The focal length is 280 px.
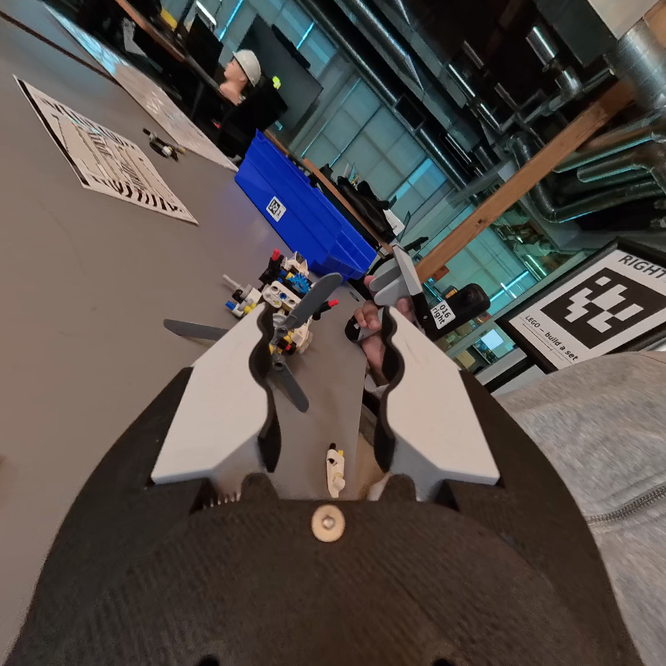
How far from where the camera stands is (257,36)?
4.96 metres

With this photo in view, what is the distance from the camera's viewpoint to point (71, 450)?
0.348 feet

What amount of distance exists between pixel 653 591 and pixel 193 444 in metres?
0.26

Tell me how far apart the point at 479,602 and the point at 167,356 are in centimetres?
17.5

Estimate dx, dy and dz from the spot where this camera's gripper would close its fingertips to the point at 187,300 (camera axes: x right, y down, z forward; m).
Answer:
(-0.111, -0.011, 0.061)

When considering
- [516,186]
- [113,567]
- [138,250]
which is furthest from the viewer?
[516,186]

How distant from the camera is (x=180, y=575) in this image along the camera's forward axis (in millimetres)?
44

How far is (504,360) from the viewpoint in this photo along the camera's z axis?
288.5 cm

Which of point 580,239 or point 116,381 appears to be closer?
point 116,381

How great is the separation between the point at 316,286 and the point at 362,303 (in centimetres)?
52.3

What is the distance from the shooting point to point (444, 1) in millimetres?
3289

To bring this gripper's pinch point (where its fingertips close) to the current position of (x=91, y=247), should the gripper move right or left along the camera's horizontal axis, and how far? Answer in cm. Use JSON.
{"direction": "left", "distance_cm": 15.6}

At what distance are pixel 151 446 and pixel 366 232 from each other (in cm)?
183.9

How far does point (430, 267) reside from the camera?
2.82m

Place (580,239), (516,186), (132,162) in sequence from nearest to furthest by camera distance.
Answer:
(132,162), (516,186), (580,239)

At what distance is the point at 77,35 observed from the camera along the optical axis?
45.8 cm

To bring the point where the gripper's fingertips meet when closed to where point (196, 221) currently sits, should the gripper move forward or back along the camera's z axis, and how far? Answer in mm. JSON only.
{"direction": "forward", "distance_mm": 158}

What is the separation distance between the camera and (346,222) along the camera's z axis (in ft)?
2.24

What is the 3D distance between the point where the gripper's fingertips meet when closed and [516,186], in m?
3.13

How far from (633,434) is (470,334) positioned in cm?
403.9

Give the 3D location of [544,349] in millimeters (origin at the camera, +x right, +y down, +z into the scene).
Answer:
(475, 37, 628)

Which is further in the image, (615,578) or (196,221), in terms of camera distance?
(196,221)

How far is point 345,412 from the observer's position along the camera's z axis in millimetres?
271

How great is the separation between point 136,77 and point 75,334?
28.24 inches

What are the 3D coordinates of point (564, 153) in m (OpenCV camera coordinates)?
(1.943, -1.509, 2.348)

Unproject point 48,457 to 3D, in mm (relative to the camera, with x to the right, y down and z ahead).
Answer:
(-102, 44, 100)

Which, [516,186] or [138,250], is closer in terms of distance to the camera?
[138,250]
